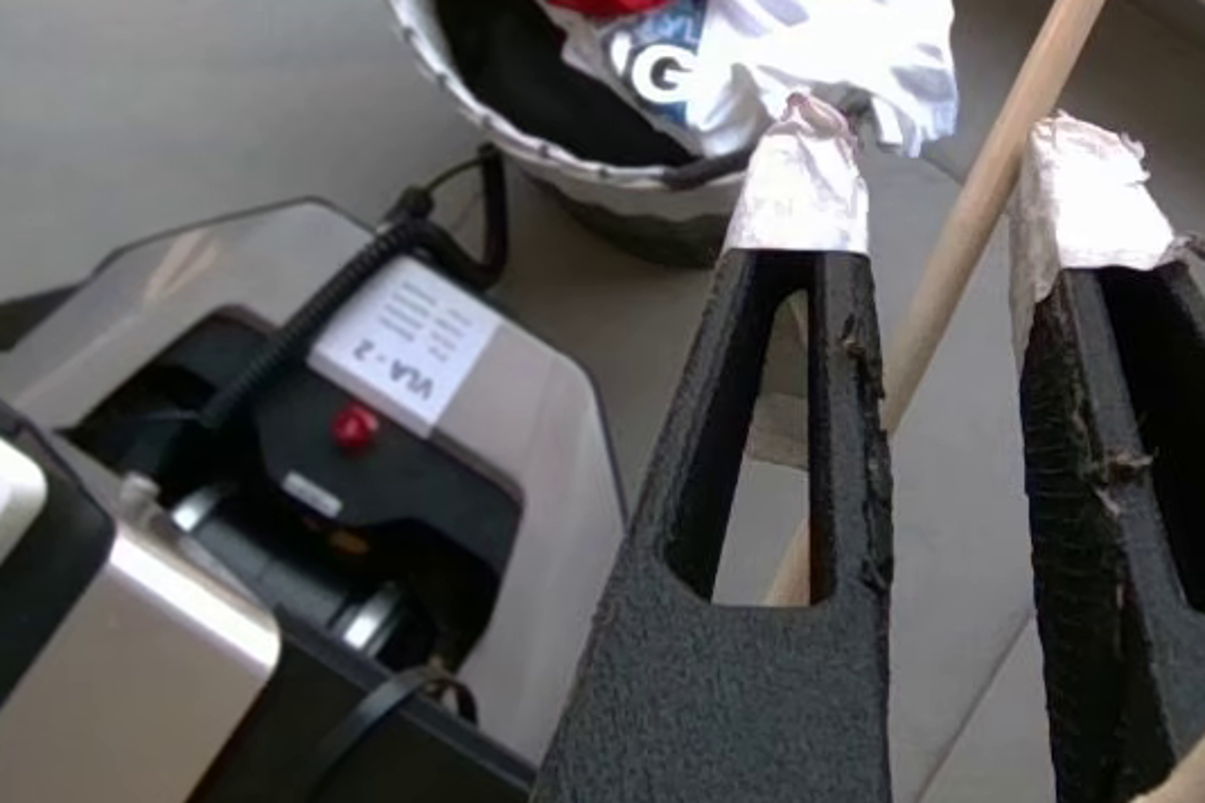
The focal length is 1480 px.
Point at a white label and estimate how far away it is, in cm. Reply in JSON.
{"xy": [414, 328], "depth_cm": 102.8}
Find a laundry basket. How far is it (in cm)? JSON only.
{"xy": [655, 208], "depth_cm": 103.9}
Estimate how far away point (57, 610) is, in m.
0.372
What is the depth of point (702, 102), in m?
0.961
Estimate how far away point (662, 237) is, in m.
1.189
